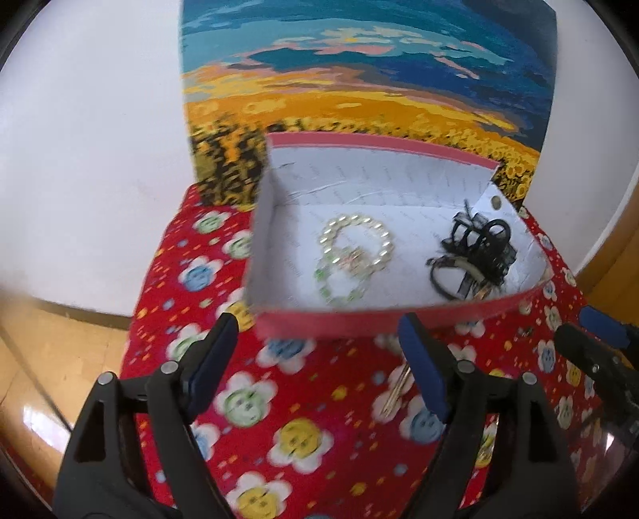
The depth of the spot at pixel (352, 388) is 15 cm.
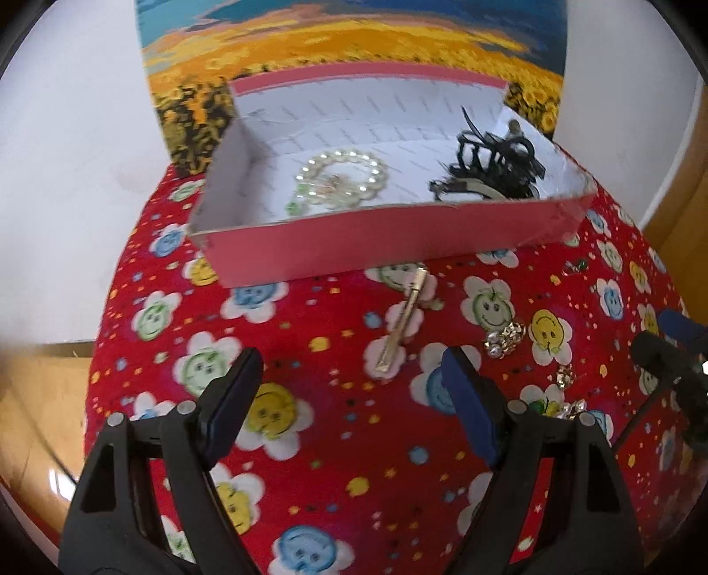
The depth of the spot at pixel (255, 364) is 10 cm.
